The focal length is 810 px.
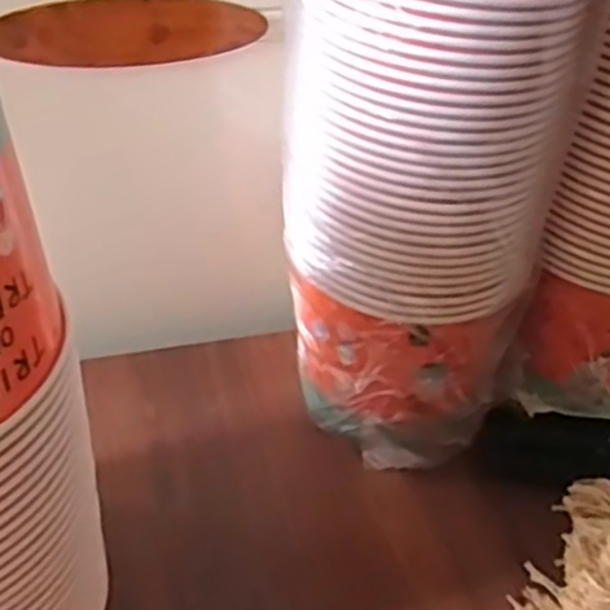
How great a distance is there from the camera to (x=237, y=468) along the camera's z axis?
1.982 feet

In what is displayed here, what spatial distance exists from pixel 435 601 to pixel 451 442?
0.382 feet

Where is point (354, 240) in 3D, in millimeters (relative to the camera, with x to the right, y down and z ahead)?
(31, -40, 501)

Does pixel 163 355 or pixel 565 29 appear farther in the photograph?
pixel 163 355

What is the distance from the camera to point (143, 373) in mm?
665

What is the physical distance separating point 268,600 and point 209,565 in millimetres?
45

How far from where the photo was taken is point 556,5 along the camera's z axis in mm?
396

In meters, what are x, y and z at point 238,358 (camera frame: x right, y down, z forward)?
(-0.055, 0.044, 0.696)

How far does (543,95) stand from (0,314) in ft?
0.987

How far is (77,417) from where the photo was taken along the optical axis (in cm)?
45.0

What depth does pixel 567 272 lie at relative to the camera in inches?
22.31

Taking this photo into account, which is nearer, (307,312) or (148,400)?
(307,312)

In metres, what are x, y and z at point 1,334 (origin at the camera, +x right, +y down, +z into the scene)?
(-0.122, 0.011, 0.341)

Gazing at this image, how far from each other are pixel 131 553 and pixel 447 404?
0.754 ft

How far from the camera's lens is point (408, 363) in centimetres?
55.2

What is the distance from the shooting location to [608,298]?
22.38 inches

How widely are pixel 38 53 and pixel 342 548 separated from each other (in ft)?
1.274

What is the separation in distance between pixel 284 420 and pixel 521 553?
0.199 metres

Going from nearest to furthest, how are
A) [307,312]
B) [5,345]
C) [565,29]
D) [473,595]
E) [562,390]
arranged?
1. [5,345]
2. [565,29]
3. [473,595]
4. [307,312]
5. [562,390]

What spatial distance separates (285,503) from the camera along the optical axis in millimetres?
584

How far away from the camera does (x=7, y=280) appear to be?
338 mm

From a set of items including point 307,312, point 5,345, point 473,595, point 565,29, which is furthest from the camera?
point 307,312
